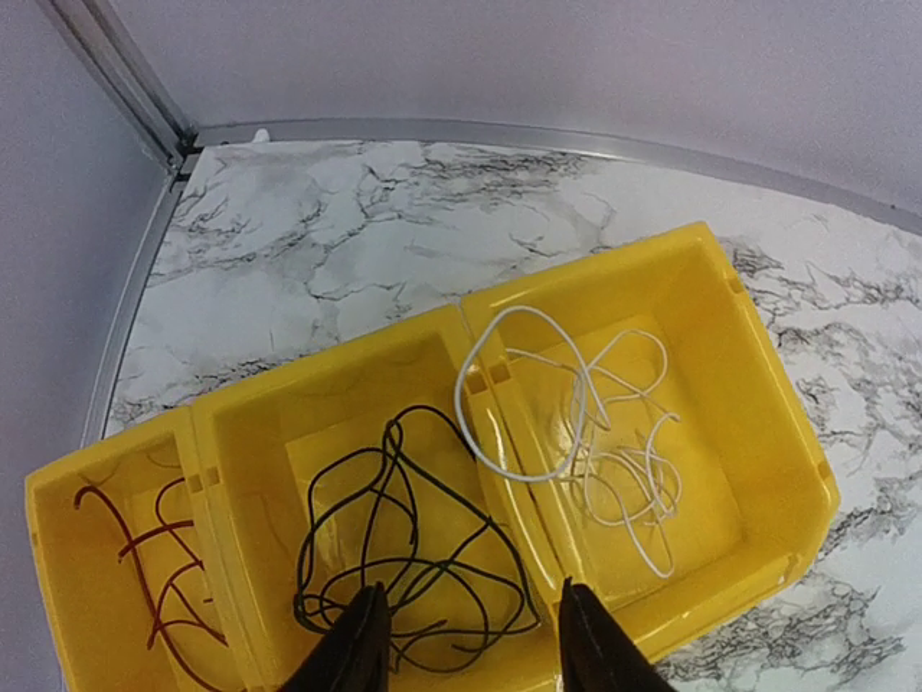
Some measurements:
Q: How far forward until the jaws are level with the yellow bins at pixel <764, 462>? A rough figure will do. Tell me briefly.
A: 10 cm in the pointing direction.
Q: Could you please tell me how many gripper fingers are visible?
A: Two gripper fingers.
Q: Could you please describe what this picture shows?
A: Three yellow bins holding red, black and white cords or bands sit side by side on a white marble-patterned surface, with the dark tips of a gripper at the bottom edge.
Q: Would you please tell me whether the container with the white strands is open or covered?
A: It is open at the top.
